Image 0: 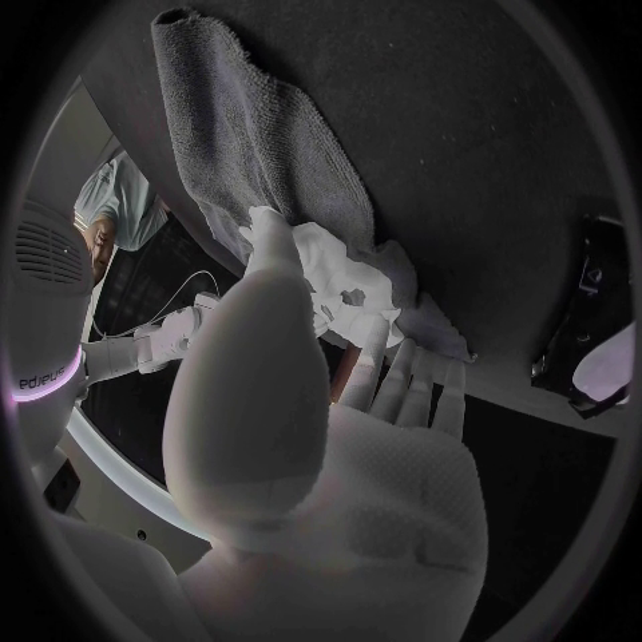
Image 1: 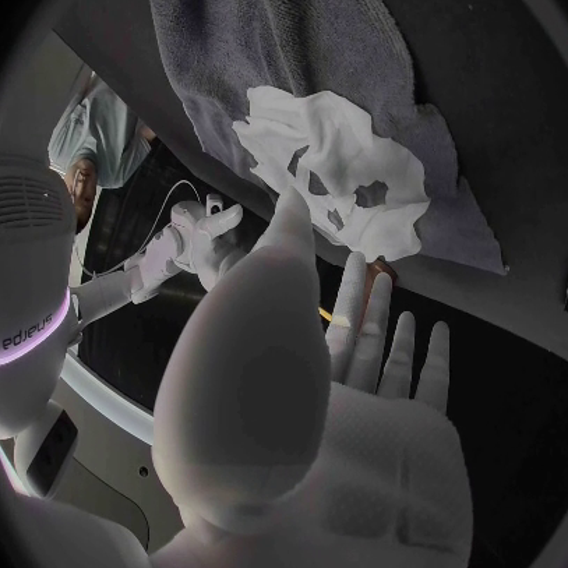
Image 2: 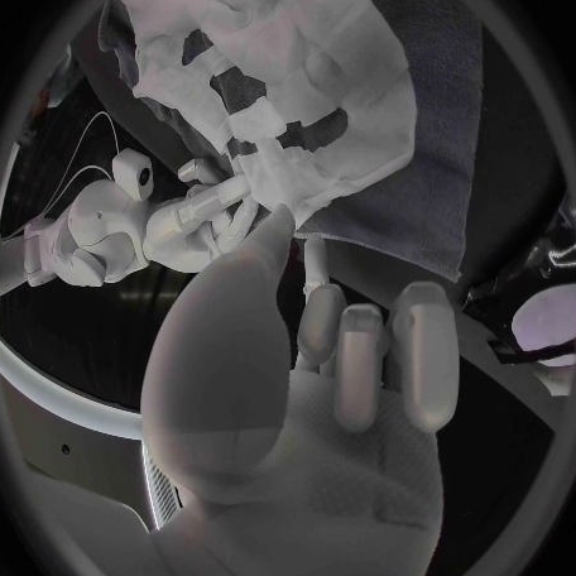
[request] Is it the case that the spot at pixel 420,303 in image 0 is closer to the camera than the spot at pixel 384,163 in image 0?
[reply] no
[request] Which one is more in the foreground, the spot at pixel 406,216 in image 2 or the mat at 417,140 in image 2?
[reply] the mat at 417,140 in image 2
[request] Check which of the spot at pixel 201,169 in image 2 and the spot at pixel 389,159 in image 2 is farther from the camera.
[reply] the spot at pixel 201,169 in image 2
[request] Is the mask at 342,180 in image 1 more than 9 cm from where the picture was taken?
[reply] yes
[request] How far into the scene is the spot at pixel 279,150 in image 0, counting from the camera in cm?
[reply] approximately 6.7 cm
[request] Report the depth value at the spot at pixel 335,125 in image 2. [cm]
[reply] approximately 7.7 cm
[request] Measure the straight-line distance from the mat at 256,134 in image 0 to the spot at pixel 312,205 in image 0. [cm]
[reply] approximately 4.6 cm
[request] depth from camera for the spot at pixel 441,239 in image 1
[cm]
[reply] approximately 12.2 cm
